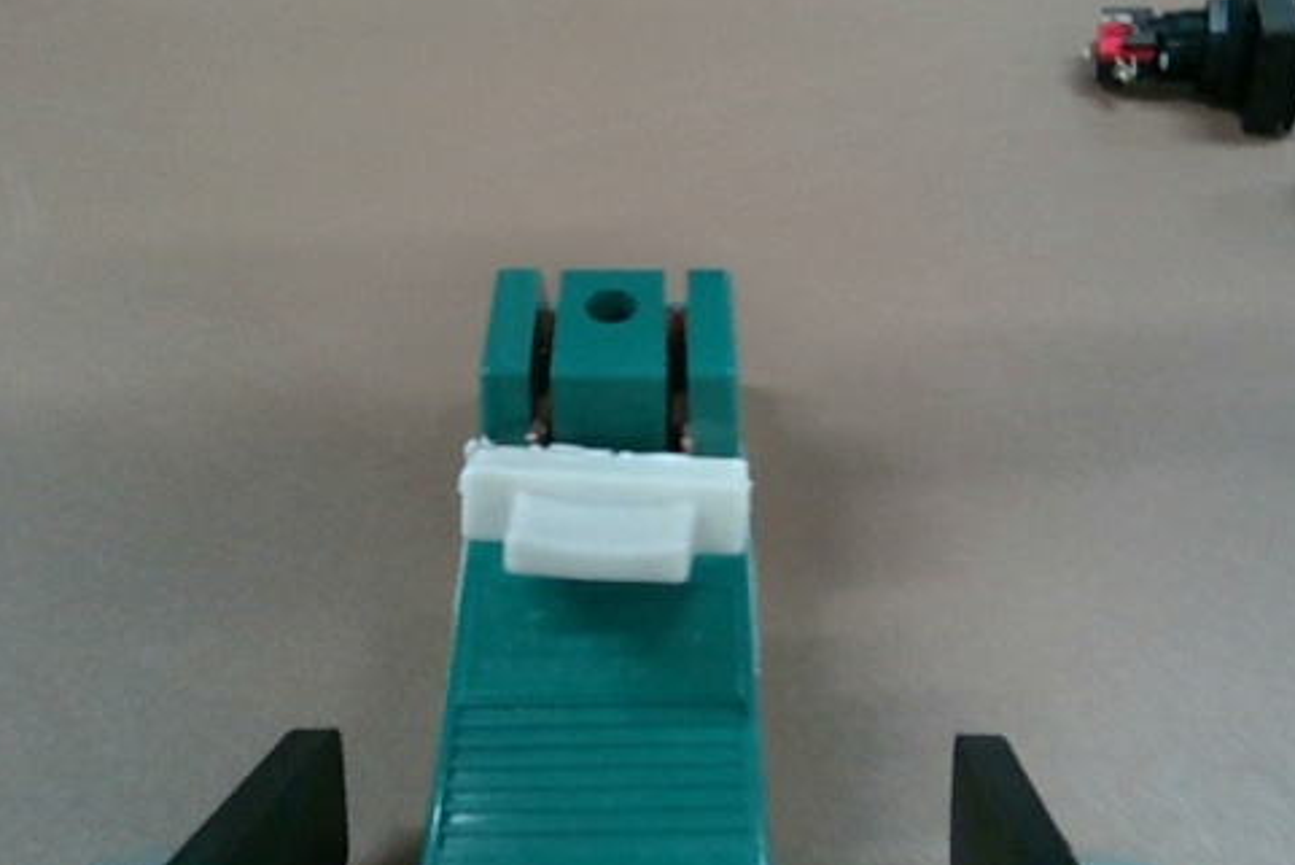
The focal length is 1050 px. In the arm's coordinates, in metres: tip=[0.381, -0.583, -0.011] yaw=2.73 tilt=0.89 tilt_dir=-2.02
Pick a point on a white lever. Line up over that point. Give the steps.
White lever: at (609, 513)
Going straight down, the gripper lands at: (648, 794)
Offset right in the picture ~ -0.005 m
Offset up in the picture ~ 0.013 m
Picture right, in the arm's axes = (cos(yaw), sin(yaw)) = (cos(2.73), sin(2.73)) = (-0.916, 0.400)
Picture up, in the arm's axes = (-sin(yaw), cos(yaw)) = (-0.400, -0.916)
Move = offset right * picture right + offset up * picture up = -0.005 * (-0.916, 0.400) + 0.013 * (-0.400, -0.916) = (-0.001, -0.014) m
New position = tip + move = (0.381, -0.583) + (-0.001, -0.014) = (0.380, -0.597) m
Length of the move = sqrt((-0.001)**2 + (-0.014)**2) = 0.014 m
Lined up to begin with (within 0.02 m)? 0.014 < 0.02, so yes
